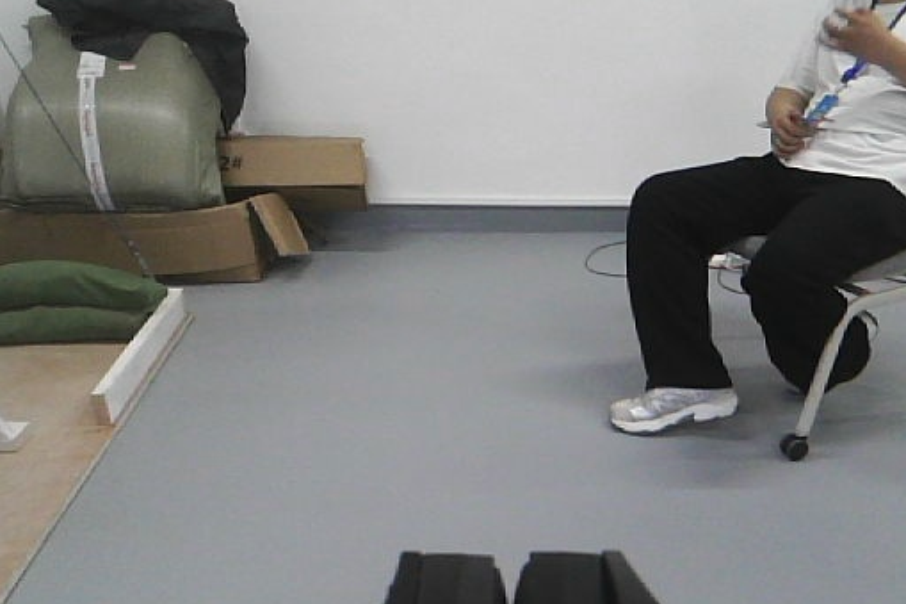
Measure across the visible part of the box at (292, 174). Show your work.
Physical size ≈ 23.3 cm
Endpoints: (292, 136), (292, 207)
Size in the image = 207 - 136 = 71 px
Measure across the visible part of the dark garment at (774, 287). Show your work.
Physical size ≈ 45.2 cm
Endpoints: (774, 364), (776, 160)
Size in the image = √((776 - 774)² + (364 - 160)²) = 204 px
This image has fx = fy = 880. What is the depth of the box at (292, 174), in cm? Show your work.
Distance = focal length × physical size / size in the image = 880 × 23.3 / 71 = 288.8 cm
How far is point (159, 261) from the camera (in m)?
2.716
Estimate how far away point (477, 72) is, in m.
3.074
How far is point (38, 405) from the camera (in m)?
2.022
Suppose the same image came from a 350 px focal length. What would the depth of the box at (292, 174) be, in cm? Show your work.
Distance = focal length × physical size / size in the image = 350 × 23.3 / 71 = 114.9 cm
